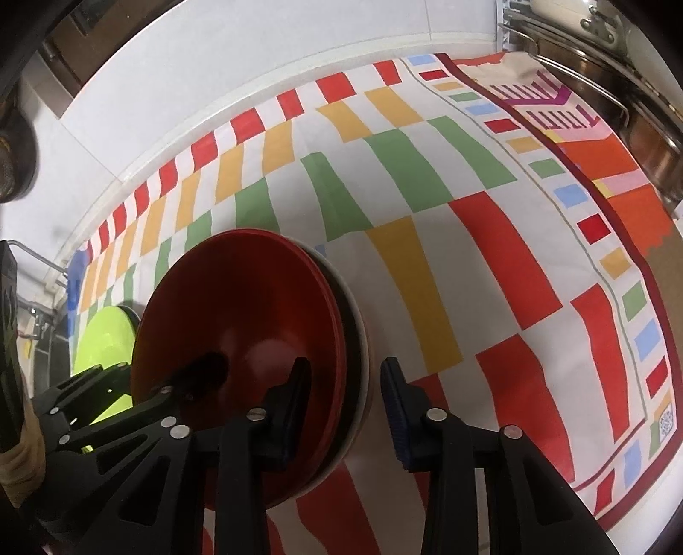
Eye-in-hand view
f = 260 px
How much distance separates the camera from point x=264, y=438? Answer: Roughly 6.8 centimeters.
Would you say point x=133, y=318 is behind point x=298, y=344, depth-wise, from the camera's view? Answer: Yep
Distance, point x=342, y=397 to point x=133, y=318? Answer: Somewhere around 22.0 centimeters.
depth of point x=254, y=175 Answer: Point x=254, y=175 sits about 22.8 centimeters away.
